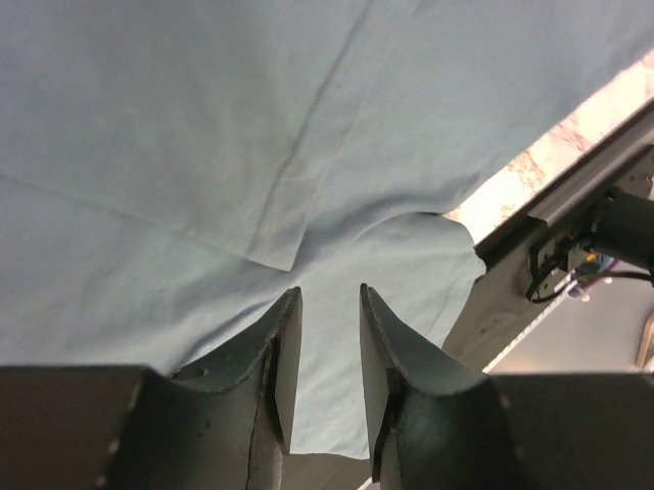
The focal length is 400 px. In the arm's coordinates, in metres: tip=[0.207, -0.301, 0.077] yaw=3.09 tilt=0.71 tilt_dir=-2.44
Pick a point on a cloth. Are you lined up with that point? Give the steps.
Cloth: pixel (191, 143)
Spot straight below the gripper: (256, 237)
Gap right in the picture ~ -0.027 m
Gap up in the picture ~ 0.050 m
Picture right, in the arm's axes = (cos(yaw), sin(yaw)) = (cos(3.09), sin(3.09)) = (-0.999, 0.052)
Picture up, in the arm's axes = (-sin(yaw), cos(yaw)) = (-0.052, -0.999)
Move = gap right * picture right + gap up * picture up = -0.027 * (-0.999, 0.052) + 0.050 * (-0.052, -0.999) = (0.024, -0.051) m
New position = tip + move = (0.207, -0.301) + (0.024, -0.051) = (0.231, -0.352) m
Distance to move = sqrt(0.024**2 + (-0.051)**2) = 0.056 m
Lined up (within 0.02 m)? 0.056 >= 0.02, so no
